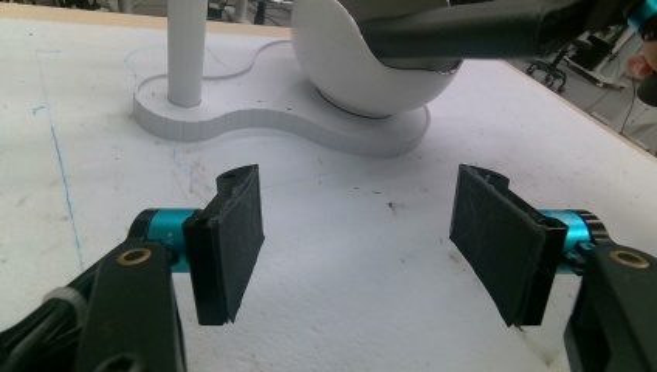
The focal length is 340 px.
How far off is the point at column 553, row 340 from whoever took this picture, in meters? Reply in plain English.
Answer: 0.190 m, roughly.
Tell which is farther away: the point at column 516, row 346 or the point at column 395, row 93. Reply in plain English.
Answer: the point at column 395, row 93
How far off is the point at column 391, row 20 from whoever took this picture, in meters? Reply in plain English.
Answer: It's roughly 0.211 m from the lens.
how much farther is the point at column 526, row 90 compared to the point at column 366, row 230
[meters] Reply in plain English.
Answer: Looks like 0.330 m.
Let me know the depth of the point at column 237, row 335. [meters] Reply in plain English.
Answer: Around 0.139 m.
